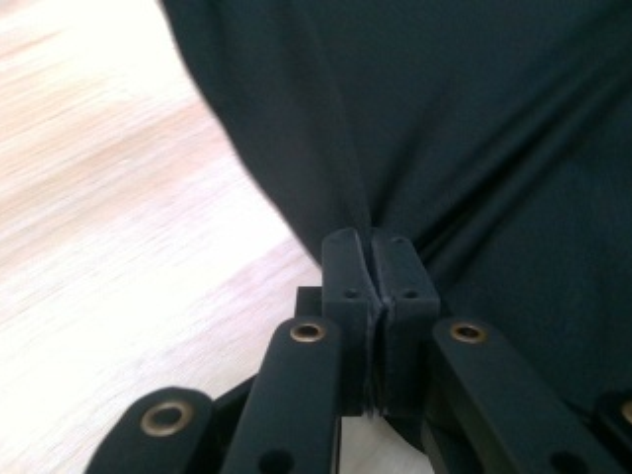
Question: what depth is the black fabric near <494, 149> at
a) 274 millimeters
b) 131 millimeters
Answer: b) 131 millimeters

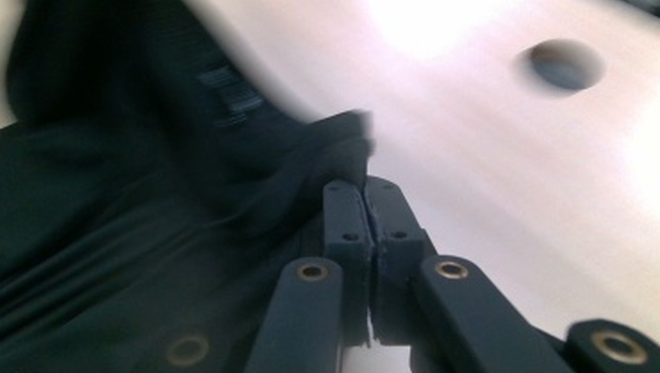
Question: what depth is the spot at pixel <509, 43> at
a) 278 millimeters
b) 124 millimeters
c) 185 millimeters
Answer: a) 278 millimeters

